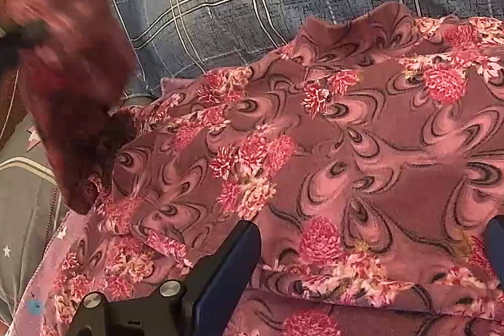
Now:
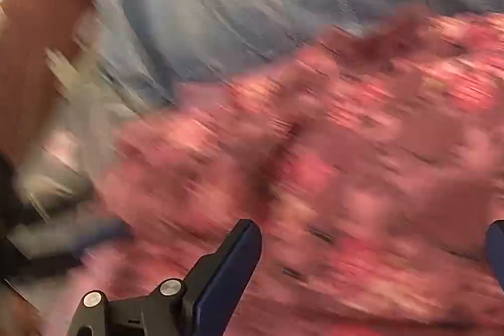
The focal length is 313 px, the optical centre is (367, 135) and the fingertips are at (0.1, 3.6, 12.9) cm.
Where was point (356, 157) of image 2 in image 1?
[326, 142]
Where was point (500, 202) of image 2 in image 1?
[472, 193]
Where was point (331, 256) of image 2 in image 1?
[296, 240]
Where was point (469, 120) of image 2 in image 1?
[443, 110]
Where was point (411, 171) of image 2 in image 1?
[380, 157]
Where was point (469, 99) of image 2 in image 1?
[443, 90]
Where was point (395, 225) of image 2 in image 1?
[359, 210]
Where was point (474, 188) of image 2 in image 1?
[445, 177]
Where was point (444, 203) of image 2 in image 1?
[412, 191]
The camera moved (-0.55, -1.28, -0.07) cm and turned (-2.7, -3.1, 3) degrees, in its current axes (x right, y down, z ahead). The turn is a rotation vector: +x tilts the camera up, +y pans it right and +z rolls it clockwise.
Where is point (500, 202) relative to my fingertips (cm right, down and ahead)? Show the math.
Same point in image 1: (472, 193)
Lens distortion: too large to triangulate
Depth ≈ 11.0 cm
Right of the camera ≈ 5.1 cm
Down from the camera ≈ 2.6 cm
Offset = (right, down, depth) − fingertips = (5.1, 2.6, 11.0) − (0.1, 3.6, 12.9) = (5.0, -1.0, -1.9) cm
Between the fingers? maybe
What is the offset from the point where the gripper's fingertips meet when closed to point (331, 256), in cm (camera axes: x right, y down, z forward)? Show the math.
Same point in image 1: (296, 240)
Lens distortion: small
Corrected for the turn = (296, 240) rotated by (2.7, 3.1, -3) degrees = (320, 226)
Shift in y = 226 − 256 = -30 px
Pixels from centre = 226 − 135 = 91 px
Depth = (focal length × move down − pixels from centre × move ahead) ÷ shift = (313 × (-1.28) − 91 × (-0.07)) ÷ (-30) = (-400.64 − (-6.37)) ÷ (-30) = -394.27 ÷ (-30) = 13.1 cm
Right of the camera ≈ -1.6 cm
Down from the camera ≈ 5.4 cm
Offset = (right, down, depth) − fingertips = (-1.6, 5.4, 13.1) − (0.1, 3.6, 12.9) = (-1.7, 1.8, 0.2) cm
Between the fingers? maybe
